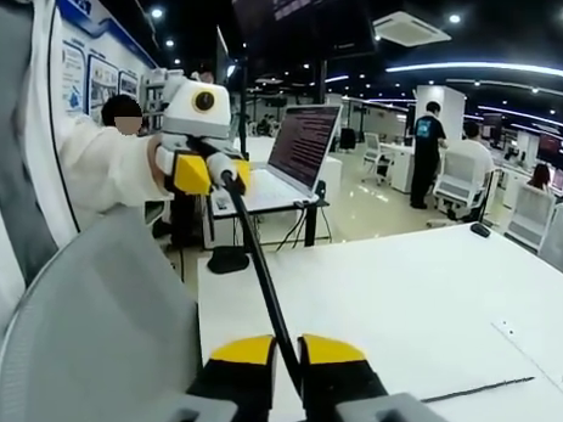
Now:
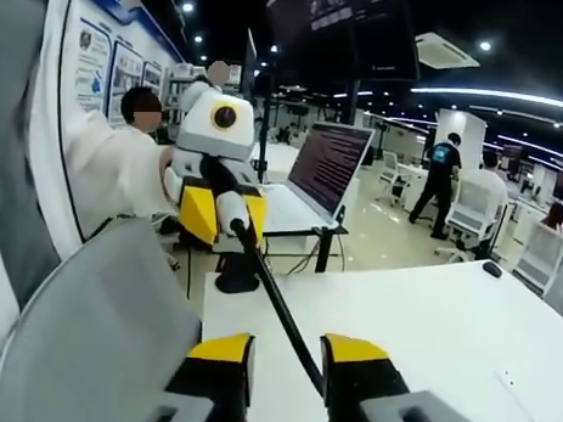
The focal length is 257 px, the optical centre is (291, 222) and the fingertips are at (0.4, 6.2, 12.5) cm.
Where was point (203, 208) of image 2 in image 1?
[197, 168]
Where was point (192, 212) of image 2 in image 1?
[187, 173]
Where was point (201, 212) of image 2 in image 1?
[195, 170]
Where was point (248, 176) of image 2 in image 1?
[231, 150]
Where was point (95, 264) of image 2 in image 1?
[92, 250]
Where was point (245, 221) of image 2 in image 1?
[233, 173]
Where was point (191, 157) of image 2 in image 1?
[177, 138]
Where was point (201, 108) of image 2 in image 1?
[182, 96]
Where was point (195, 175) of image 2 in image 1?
[184, 149]
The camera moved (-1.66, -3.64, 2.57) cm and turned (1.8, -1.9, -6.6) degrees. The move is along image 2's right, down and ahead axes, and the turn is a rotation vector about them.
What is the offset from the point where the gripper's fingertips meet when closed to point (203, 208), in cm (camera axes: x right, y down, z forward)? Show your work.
Match in image 1: (197, 168)
Lens distortion: too large to triangulate
Depth ≈ 16.1 cm
Right of the camera ≈ -5.8 cm
Down from the camera ≈ -0.9 cm
Offset = (right, down, depth) − fingertips = (-5.8, -0.9, 16.1) − (0.4, 6.2, 12.5) = (-6.2, -7.1, 3.6) cm
Would closing now pinch that exact spot? no
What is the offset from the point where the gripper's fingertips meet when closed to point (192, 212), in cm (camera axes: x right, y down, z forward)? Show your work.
Match in image 1: (187, 173)
Lens distortion: too large to triangulate
Depth ≈ 16.4 cm
Right of the camera ≈ -6.7 cm
Down from the camera ≈ -0.7 cm
Offset = (right, down, depth) − fingertips = (-6.7, -0.7, 16.4) − (0.4, 6.2, 12.5) = (-7.1, -6.9, 3.9) cm
Would closing now pinch that exact spot? no
